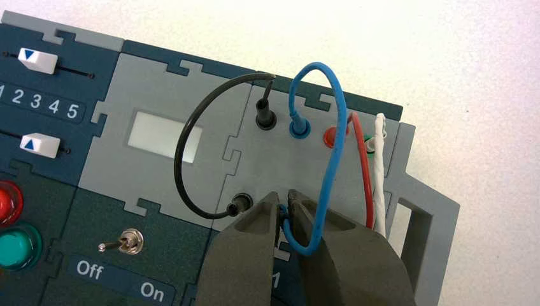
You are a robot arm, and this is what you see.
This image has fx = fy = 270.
How far back from the lens is the spot at (25,115)? No need to be exact. Write numbers in words.
Answer:
Nineteen centimetres
How much farther off is the spot at (406,13) than the spot at (401,159)? No need to be exact. Write numbers in words.
Answer:
Nine centimetres
Which of the spot at (428,153) or the spot at (169,185) is the shorter distance from the camera?
Answer:
The spot at (169,185)
